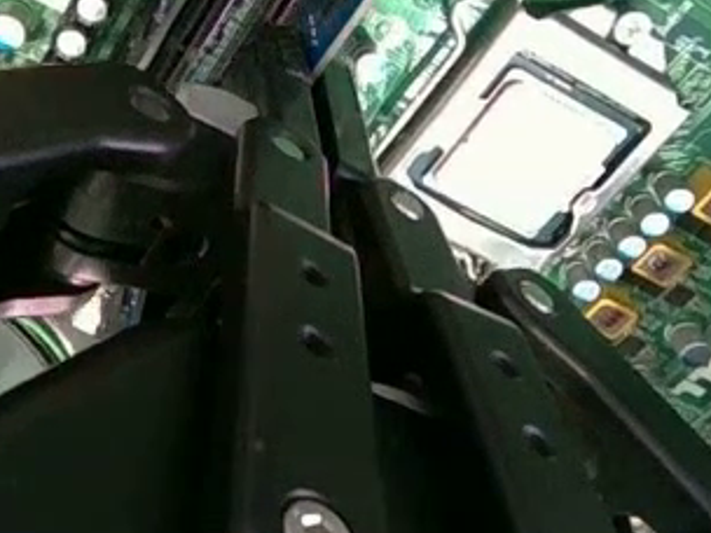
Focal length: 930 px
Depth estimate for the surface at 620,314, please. Around 0.231 m.
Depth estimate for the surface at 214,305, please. Around 0.098 m.
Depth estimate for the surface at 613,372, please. Around 0.124 m.
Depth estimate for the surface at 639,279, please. Around 0.231 m.
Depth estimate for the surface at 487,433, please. Around 0.090 m.
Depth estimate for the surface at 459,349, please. Around 0.102 m.
